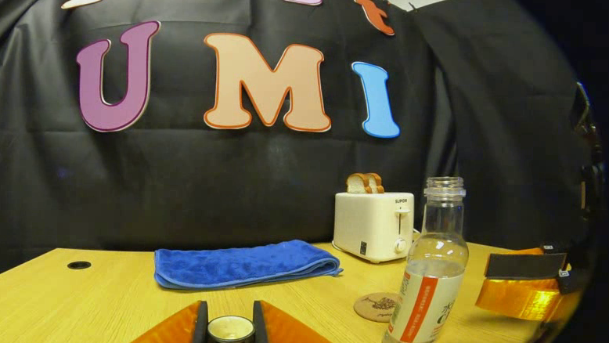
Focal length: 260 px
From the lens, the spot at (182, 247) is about 55.3 centimeters away.
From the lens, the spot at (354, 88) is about 74.2 centimeters away.
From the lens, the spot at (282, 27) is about 67.1 centimeters away.
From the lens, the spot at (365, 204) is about 54.9 centimeters away.
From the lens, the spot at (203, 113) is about 56.9 centimeters away.
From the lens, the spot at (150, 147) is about 52.1 centimeters away.
